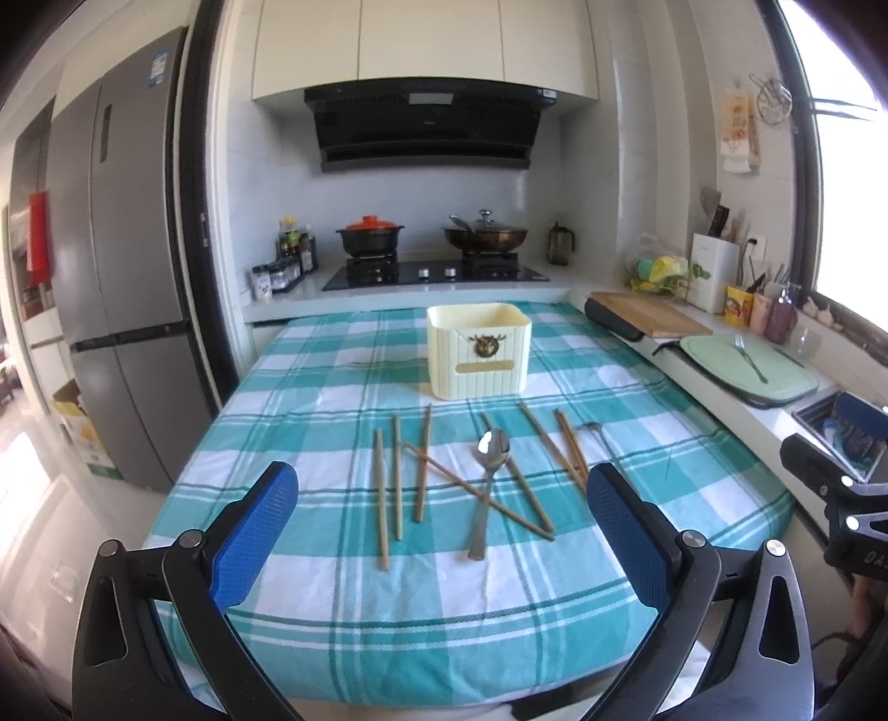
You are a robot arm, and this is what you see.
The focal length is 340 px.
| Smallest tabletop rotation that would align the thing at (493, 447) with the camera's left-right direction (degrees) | 83 |
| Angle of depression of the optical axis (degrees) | 26 |
